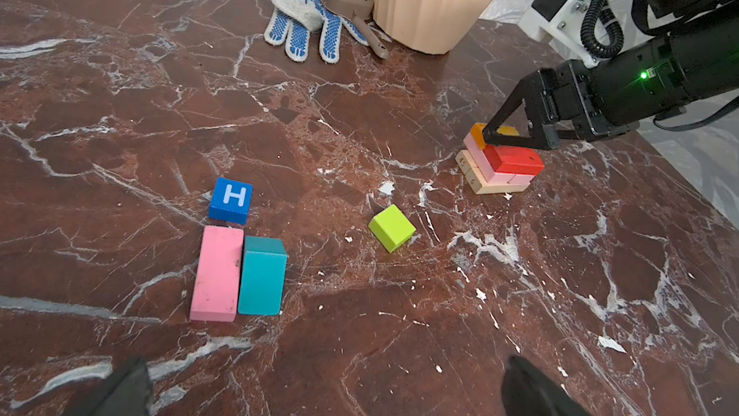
Of the lime green block at pixel (392, 228) and the teal block at pixel (265, 255), the more remote from the camera is the lime green block.
The pink block at pixel (214, 303) has a width of 2.9 centimetres.
As the crow flies, the lime green block at pixel (392, 228) to the blue cube at pixel (232, 194) is 14.1 centimetres.
